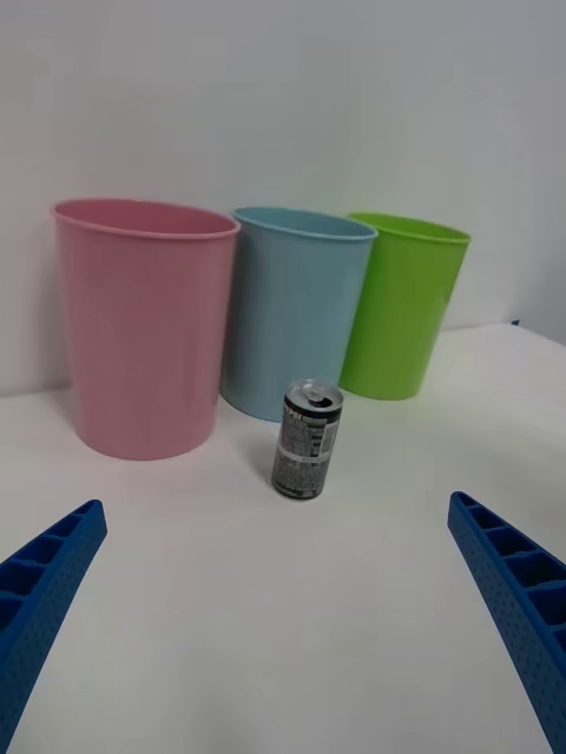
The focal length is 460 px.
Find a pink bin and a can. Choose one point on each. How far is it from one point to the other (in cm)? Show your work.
Pink bin: pixel (146, 308), depth: about 38.3 cm
Can: pixel (311, 417), depth: about 39.3 cm
Offset across the image: about 16.5 cm
Depth offset = 39.3 - 38.3 = 1.0 cm
Straight-line distance = sqrt(offset across the image^2 + depth offset^2) = sqrt(16.5^2 + 1.0^2) = 16.5 cm
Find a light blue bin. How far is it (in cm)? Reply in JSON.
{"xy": [295, 295], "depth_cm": 47.9}
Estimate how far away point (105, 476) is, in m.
0.432
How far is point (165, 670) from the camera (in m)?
0.277
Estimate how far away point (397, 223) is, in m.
0.669
